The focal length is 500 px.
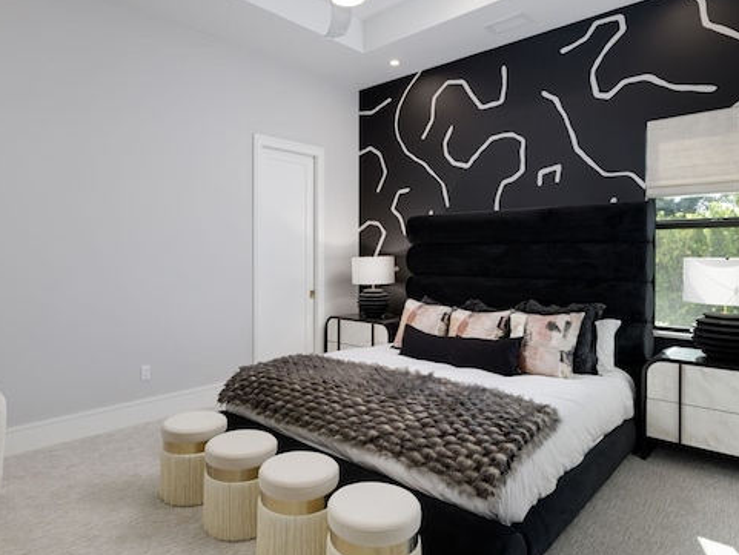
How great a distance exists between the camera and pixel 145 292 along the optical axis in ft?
11.9

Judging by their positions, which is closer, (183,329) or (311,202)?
(183,329)

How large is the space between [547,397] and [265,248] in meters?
2.81

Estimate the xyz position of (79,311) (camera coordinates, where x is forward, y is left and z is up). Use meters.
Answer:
(3.30, 1.97, -0.23)

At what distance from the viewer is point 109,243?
344 cm

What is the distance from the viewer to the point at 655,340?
357cm

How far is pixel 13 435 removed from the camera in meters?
3.01

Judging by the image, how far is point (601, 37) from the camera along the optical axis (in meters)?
3.70

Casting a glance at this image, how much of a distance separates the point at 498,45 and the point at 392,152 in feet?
4.58

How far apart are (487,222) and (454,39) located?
1538mm

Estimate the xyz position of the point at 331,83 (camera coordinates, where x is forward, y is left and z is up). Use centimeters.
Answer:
(500, 40, 198)

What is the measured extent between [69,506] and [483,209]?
360 cm

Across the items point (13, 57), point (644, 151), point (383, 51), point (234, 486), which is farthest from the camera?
point (383, 51)

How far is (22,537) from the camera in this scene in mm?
2139

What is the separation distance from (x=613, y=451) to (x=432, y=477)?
1.38 metres

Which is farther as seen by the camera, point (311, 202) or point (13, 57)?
point (311, 202)

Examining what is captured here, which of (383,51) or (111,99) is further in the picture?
(383,51)

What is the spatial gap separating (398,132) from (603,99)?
192cm

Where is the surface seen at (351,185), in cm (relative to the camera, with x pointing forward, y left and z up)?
(528, 20, 99)

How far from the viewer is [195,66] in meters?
3.87

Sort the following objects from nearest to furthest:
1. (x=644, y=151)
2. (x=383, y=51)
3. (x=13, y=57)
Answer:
1. (x=13, y=57)
2. (x=644, y=151)
3. (x=383, y=51)

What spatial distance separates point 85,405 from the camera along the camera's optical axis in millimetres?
3365

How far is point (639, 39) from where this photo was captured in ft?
11.6
